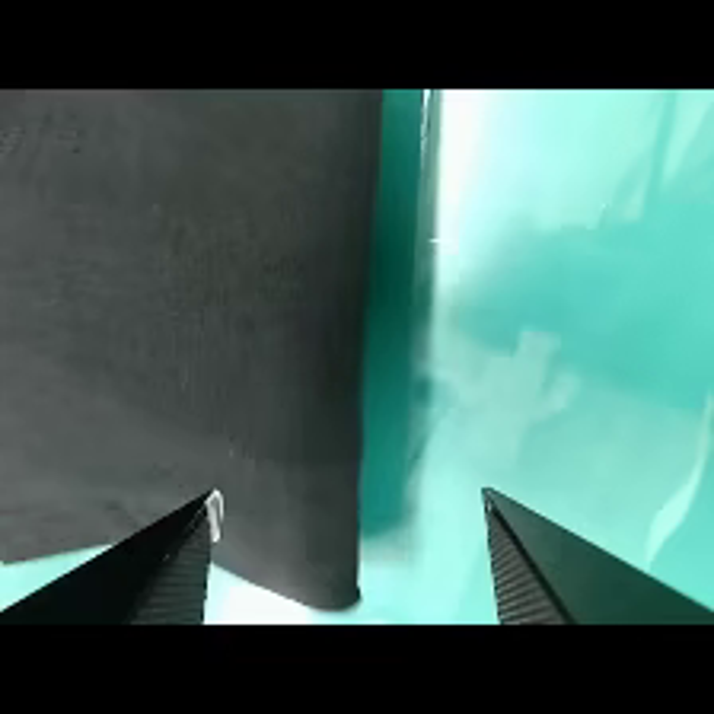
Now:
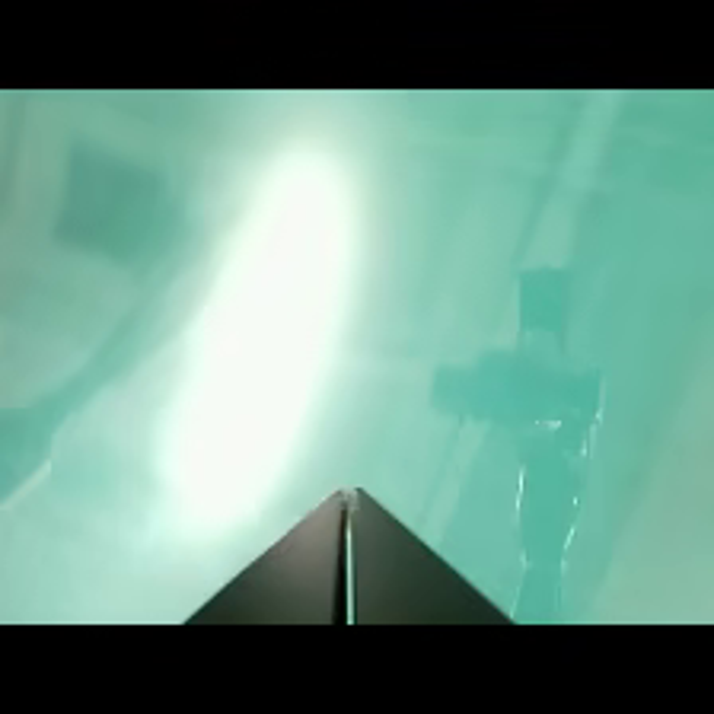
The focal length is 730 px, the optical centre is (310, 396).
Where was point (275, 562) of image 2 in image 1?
on the gripper
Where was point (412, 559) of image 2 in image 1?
on the gripper
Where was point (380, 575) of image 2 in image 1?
on the gripper
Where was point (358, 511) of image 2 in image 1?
on the gripper
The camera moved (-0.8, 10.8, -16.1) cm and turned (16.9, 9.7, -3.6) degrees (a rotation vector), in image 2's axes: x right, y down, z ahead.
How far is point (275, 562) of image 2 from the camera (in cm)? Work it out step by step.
In image 1: it moves with the camera, so can't triangulate
Estimated depth ≈ 12.5 cm
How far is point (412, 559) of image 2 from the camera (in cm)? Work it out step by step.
In image 1: it moves with the camera, so can't triangulate
Estimated depth ≈ 12.5 cm
